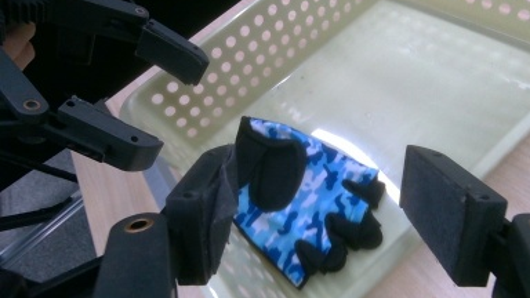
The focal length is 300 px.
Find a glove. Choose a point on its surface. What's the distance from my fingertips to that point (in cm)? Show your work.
Where the fingertips would meet: at (315, 167), depth ≈ 11.2 cm
Glove: at (309, 195), depth ≈ 19.9 cm
Forward = object depth - fingertip depth = 19.9 - 11.2 = 8.7 cm
Right of the fingertips ≈ 0.3 cm
Down from the fingertips ≈ 2.5 cm
Straight-line distance = √(forward² + right² + down²) = √(8.7² + 0.3² + 2.5²) = 9.1 cm
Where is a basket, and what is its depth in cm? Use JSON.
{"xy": [391, 64], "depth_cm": 26.5}
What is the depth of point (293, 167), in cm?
20.9
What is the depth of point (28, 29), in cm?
16.5
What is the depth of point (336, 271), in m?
0.184
